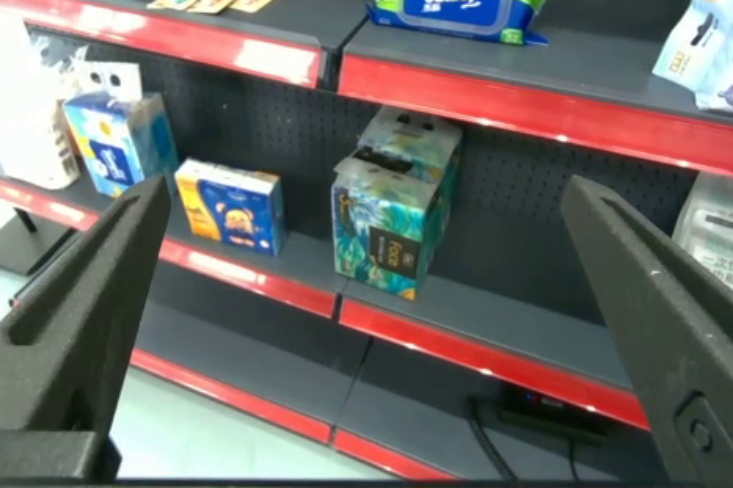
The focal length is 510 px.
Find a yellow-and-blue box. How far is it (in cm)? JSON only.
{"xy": [231, 206], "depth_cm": 75.6}
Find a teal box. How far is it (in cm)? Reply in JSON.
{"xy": [396, 206], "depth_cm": 64.6}
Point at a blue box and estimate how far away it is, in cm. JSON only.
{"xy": [120, 143], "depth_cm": 78.5}
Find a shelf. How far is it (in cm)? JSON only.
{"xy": [536, 104], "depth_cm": 45.8}
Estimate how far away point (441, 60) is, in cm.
48.4
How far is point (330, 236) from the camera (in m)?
0.84
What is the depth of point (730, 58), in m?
0.40
